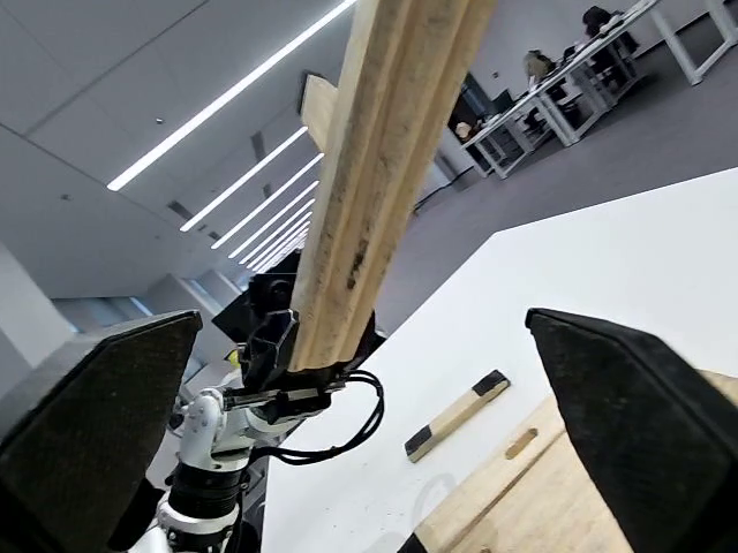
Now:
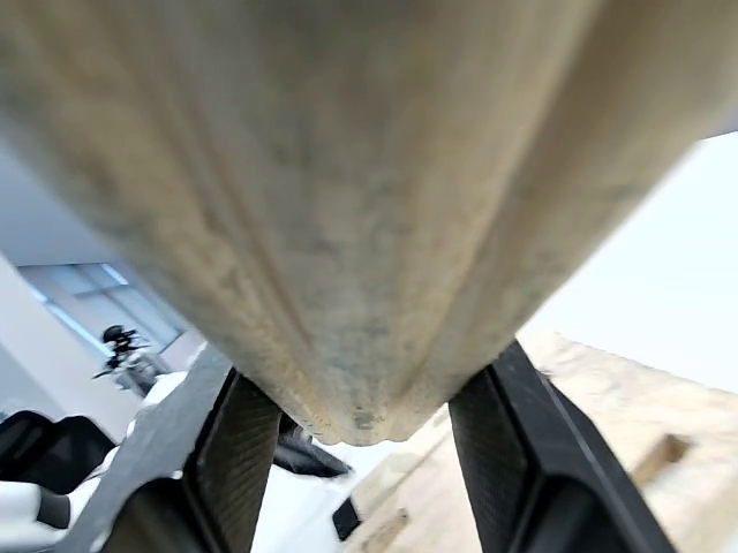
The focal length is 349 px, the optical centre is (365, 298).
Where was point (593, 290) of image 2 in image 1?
[654, 311]
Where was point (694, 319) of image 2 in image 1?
out of view
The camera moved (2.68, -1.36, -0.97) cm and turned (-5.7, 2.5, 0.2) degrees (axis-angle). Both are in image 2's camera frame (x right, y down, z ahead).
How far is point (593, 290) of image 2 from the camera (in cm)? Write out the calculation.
Match in image 1: (654, 311)
Lens distortion: small
With the camera's turn undone = (654, 311) rotated by (5.7, -2.5, -0.2) degrees = (630, 275)
Disparity in x = 630 - 593 = 37 px
Pixels from centre = 630 - 365 = 265 px
Depth = (focal length * move right - pixels from centre * move ahead) / disparity = (349 * 2.68 - 265 * (-0.97)) / 37 = (935.32 - (-257.05)) / 37 = 1192.37 / 37 = 32.2 cm
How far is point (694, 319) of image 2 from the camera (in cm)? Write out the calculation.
Match in image 1: out of view, so can't triangulate
Depth ≈ 23.7 cm
